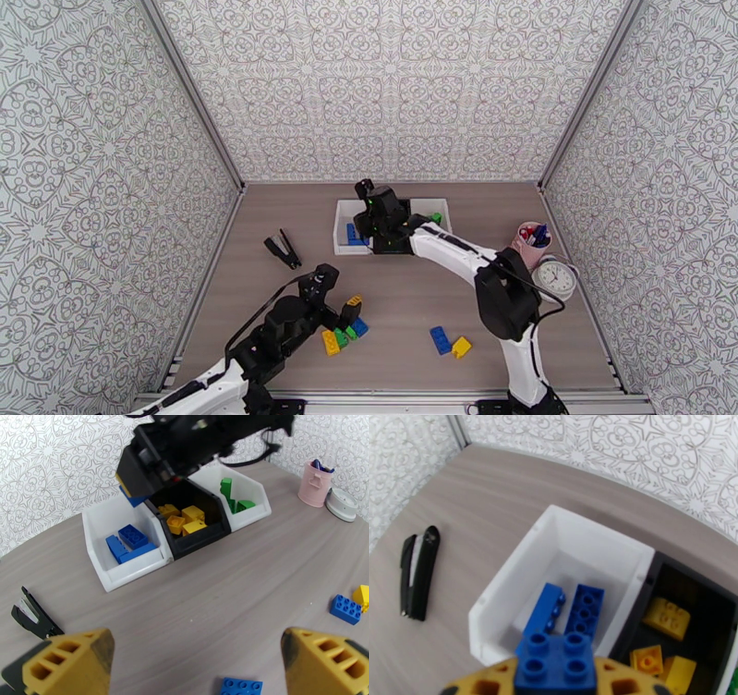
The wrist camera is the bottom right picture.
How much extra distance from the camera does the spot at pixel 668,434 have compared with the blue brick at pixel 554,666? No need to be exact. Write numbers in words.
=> One hundred sixty-six millimetres.
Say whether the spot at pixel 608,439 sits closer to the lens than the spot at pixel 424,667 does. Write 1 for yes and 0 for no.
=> 0
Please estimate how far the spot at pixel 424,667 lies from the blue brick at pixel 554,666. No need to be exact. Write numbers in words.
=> Two hundred sixty millimetres.
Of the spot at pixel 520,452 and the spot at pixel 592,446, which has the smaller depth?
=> The spot at pixel 592,446.
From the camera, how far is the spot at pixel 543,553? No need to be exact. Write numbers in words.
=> Two hundred forty-eight millimetres.
